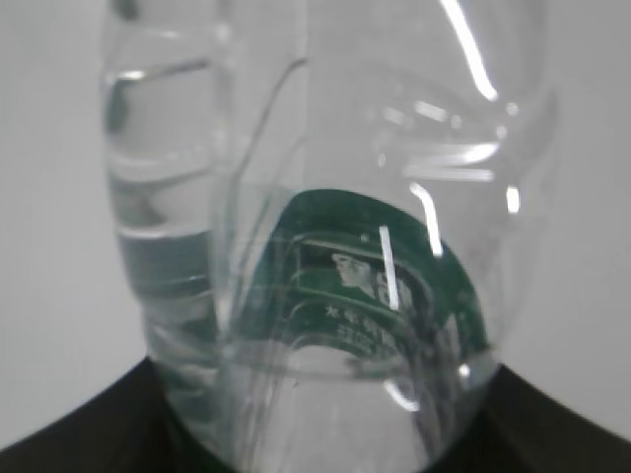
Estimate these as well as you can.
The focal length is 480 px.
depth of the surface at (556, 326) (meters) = 0.28
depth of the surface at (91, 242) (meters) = 0.32
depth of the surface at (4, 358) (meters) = 0.26
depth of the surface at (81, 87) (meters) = 0.31
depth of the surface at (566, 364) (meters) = 0.28
